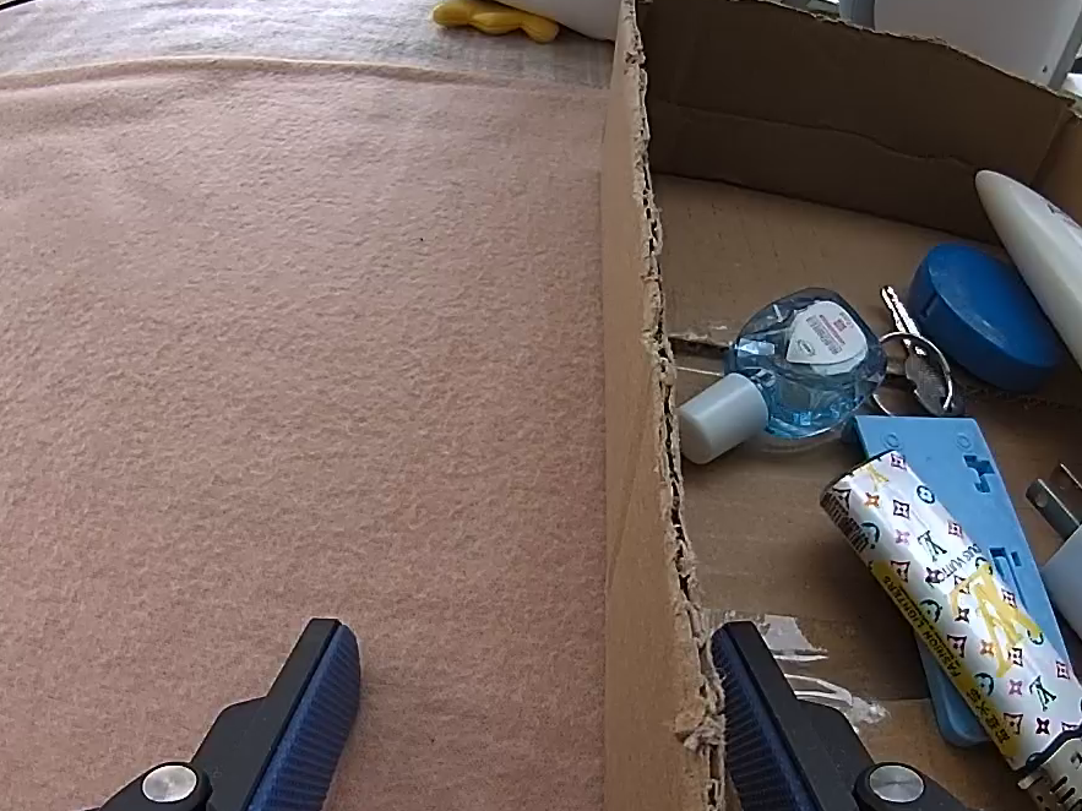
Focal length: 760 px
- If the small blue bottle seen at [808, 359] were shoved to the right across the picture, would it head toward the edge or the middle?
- the edge
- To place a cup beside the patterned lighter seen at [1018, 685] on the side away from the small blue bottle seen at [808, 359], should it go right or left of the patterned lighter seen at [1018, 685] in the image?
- right
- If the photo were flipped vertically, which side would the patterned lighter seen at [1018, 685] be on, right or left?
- right
